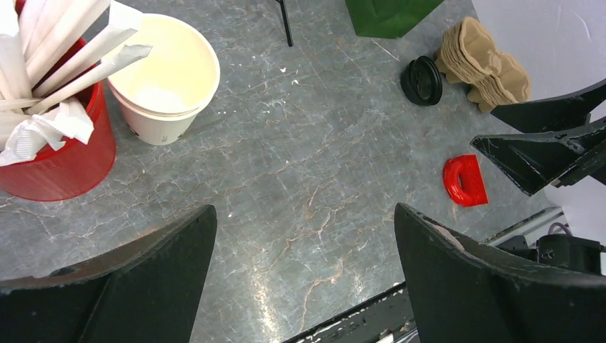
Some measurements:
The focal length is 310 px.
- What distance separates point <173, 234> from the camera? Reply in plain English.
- The range from the camera to point <173, 234> is 10.3 cm.
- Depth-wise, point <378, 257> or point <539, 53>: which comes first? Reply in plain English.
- Between point <539, 53> and point <378, 257>, the nearer to the camera turns out to be point <378, 257>.
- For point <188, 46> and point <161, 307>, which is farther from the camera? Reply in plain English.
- Of the pair point <188, 46> and point <161, 307>, the one farther out is point <188, 46>.
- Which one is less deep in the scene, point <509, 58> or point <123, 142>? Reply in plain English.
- Between point <509, 58> and point <123, 142>, the lens is nearest to point <123, 142>.
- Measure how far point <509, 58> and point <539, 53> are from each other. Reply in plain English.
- The distance from point <509, 58> to point <539, 53> is 16.4 cm.
